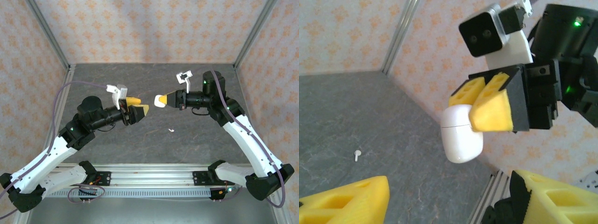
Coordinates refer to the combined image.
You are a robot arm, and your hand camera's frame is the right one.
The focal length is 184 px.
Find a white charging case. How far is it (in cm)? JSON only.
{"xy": [460, 135], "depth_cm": 13.3}
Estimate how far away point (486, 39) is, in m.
0.192
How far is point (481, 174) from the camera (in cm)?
70.6
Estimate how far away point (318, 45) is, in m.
0.609
